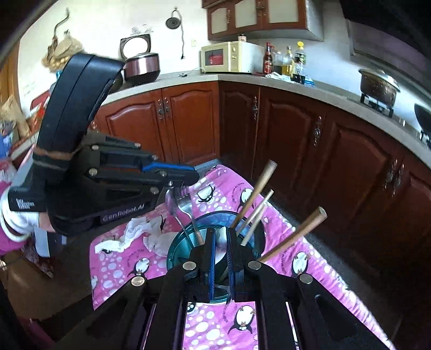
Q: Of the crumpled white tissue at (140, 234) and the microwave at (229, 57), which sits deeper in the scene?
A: microwave
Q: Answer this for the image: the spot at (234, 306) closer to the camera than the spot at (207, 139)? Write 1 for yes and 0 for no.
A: 1
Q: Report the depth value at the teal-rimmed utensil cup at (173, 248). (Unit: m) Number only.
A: 0.213
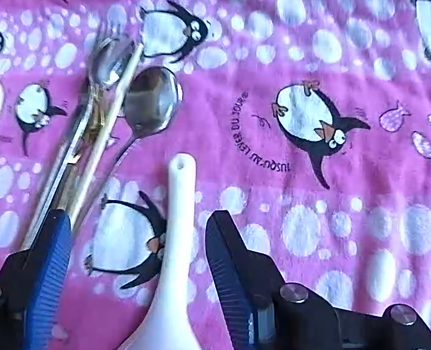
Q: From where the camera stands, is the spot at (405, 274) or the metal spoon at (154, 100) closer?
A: spot at (405, 274)
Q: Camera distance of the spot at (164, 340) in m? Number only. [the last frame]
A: 0.162
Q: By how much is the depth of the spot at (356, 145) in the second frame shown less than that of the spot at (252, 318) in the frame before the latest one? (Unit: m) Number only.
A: 0.031
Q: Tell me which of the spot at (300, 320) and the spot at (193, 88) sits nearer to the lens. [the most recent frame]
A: spot at (300, 320)
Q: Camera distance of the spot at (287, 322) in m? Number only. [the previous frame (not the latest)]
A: 0.042
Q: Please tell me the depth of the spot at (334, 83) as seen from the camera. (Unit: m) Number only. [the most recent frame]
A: 0.206
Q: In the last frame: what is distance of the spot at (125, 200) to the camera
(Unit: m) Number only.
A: 0.205
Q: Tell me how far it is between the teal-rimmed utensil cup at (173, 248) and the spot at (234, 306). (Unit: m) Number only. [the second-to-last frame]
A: 0.156
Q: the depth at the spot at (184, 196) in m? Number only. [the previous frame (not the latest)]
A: 0.203
